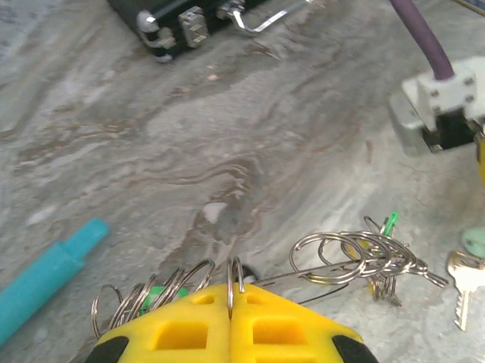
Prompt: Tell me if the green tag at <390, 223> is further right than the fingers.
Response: Yes

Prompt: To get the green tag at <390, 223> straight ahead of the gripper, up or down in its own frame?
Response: In the gripper's own frame, pointing straight at the green tag at <390, 223> requires the gripper to move down.

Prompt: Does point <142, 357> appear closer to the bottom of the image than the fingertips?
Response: Yes.

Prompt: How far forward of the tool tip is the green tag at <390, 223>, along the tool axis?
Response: Depth-wise, along the approach, the green tag at <390, 223> lies in front of the fingers by 14.9 centimeters.

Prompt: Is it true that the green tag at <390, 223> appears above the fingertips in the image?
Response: Yes.

